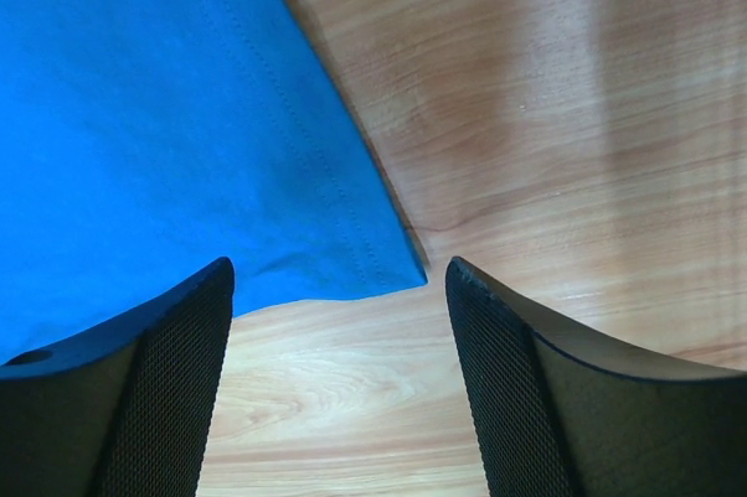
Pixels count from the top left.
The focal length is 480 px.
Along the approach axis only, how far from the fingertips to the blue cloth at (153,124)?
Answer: Still 1.5 in.
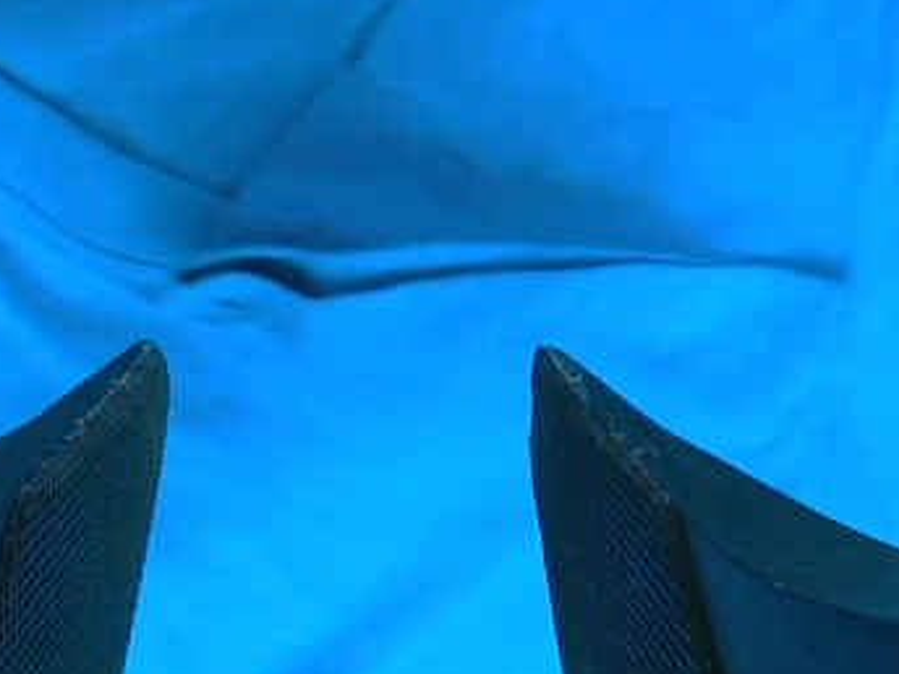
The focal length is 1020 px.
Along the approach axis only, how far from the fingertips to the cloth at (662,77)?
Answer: Still 2.8 in.
